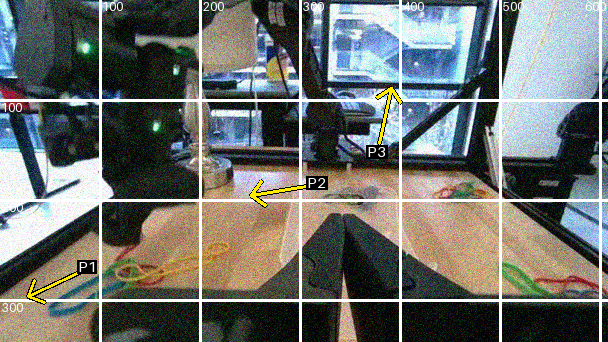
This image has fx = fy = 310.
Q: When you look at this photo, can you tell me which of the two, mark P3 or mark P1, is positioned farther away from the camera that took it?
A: mark P3
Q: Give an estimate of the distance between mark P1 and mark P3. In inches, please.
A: about 117.9 inches
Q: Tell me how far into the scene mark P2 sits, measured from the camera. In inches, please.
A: about 23.7 inches
